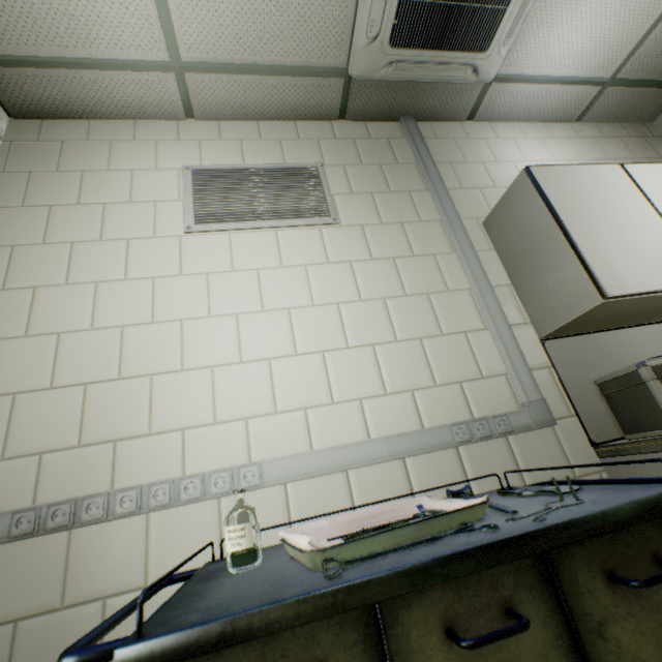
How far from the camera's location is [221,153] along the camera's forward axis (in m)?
2.04

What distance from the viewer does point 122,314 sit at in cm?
151

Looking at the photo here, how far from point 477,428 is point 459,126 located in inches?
88.4

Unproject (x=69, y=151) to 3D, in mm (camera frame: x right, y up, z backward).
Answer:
(-1485, 1020, -1882)

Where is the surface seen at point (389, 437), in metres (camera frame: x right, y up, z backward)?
(0.25, -0.44, -1.39)

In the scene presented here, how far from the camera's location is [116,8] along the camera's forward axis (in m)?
1.60

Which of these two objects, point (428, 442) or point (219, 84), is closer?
point (428, 442)

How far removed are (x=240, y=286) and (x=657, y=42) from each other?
128 inches

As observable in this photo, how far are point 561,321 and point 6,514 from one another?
2.36 meters

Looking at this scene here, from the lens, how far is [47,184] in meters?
1.76

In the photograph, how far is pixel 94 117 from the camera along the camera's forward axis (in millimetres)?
2002

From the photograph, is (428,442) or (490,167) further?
(490,167)

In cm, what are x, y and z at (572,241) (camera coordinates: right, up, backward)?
(110, 41, -150)

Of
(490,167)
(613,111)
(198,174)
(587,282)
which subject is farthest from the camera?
(613,111)

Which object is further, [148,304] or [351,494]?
[148,304]

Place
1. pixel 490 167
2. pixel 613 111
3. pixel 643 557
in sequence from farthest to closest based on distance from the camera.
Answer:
pixel 613 111
pixel 490 167
pixel 643 557

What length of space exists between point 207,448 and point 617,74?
12.0 feet

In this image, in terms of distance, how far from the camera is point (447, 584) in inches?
22.8

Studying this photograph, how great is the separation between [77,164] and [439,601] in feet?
8.13

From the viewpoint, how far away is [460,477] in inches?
55.0

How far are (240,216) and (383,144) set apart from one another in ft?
3.84

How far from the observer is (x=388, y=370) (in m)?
1.56

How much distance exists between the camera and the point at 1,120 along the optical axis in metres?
1.86
